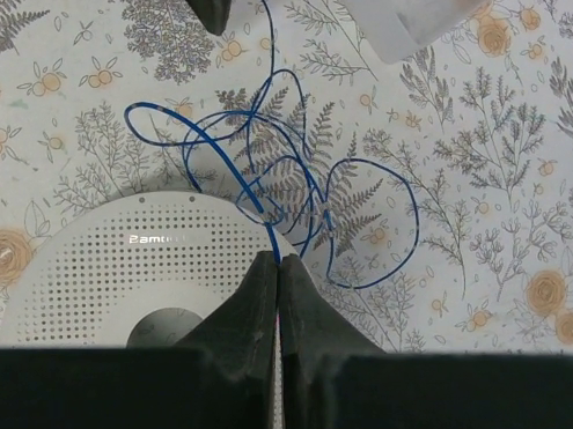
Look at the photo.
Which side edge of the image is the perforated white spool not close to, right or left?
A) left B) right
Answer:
B
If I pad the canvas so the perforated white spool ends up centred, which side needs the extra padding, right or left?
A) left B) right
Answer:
A
